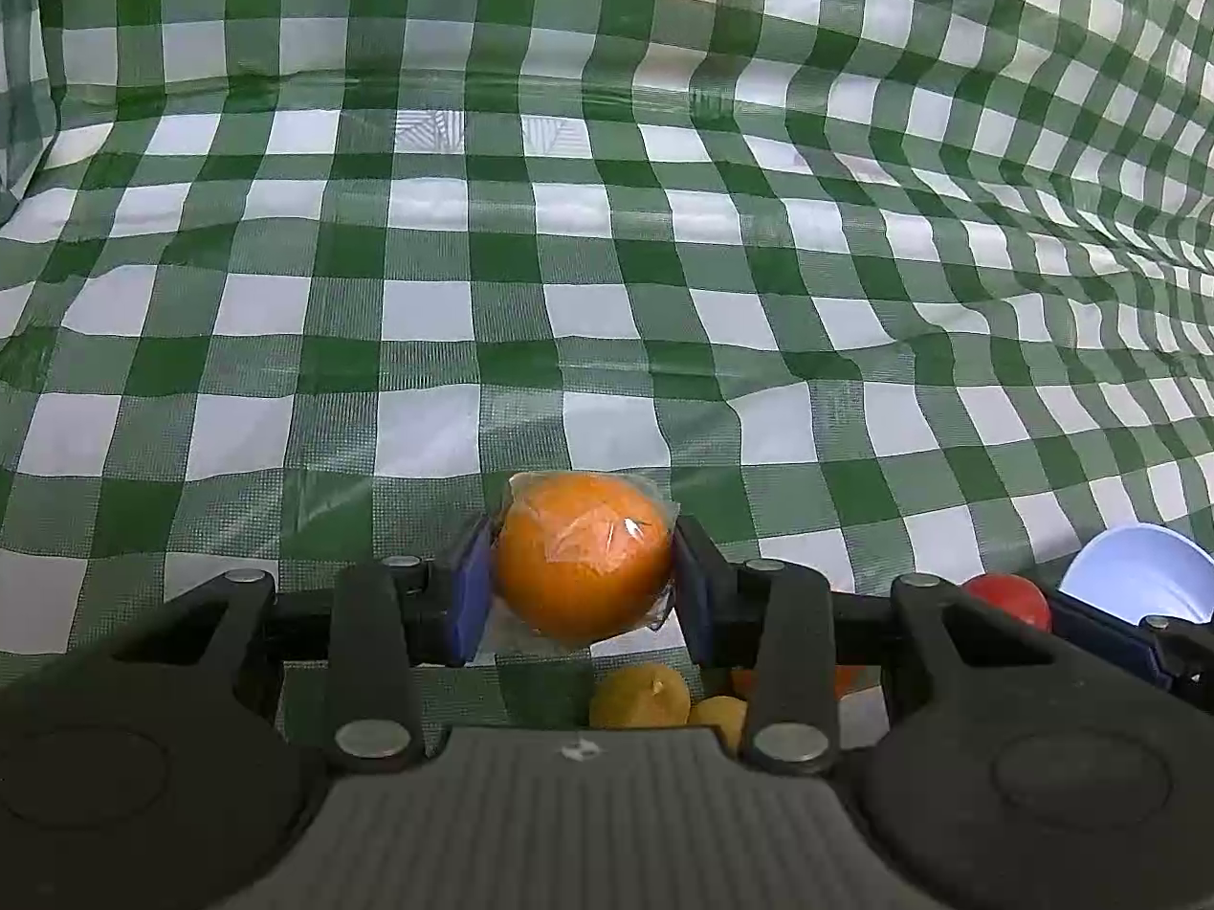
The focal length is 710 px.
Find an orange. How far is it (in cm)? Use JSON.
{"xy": [582, 556], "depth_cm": 12.9}
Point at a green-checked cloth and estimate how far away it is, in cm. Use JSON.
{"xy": [857, 137], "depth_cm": 40.0}
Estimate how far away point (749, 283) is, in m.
0.30
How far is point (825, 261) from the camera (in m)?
0.32
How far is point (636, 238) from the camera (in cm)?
30.2
